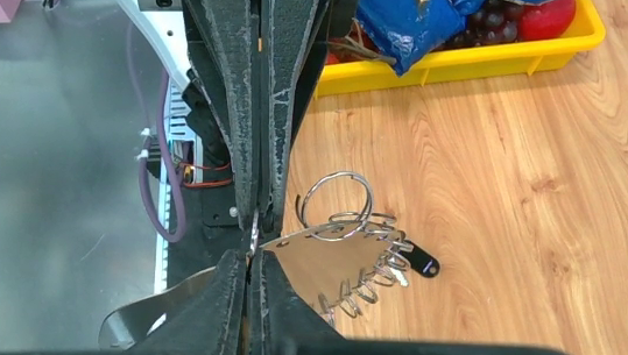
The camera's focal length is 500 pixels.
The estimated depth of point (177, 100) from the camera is 592 millimetres.
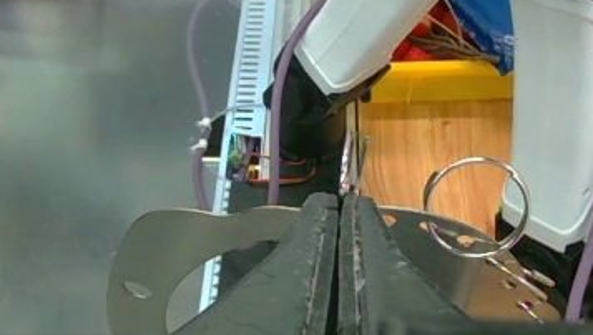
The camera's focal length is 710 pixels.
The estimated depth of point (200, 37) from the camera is 791 millimetres.
